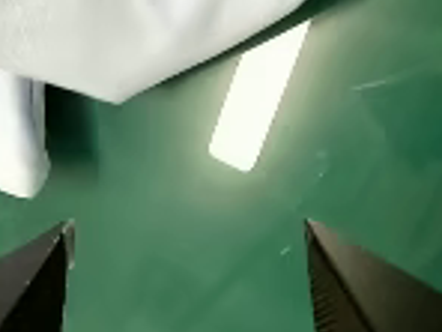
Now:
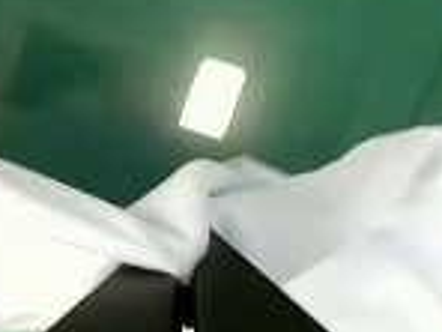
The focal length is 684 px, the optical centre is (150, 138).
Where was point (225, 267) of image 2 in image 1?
on the gripper
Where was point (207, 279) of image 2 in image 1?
on the gripper
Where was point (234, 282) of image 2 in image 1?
on the gripper
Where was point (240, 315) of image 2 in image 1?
on the gripper
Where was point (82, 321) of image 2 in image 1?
on the gripper
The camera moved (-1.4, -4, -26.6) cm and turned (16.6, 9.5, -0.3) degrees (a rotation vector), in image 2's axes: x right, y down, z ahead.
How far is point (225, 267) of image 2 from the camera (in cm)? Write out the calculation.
Match in image 1: it moves with the camera, so can't triangulate
Depth by eye: about 13.9 cm
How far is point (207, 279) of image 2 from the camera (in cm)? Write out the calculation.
Match in image 1: it moves with the camera, so can't triangulate
Depth by eye: about 13.8 cm
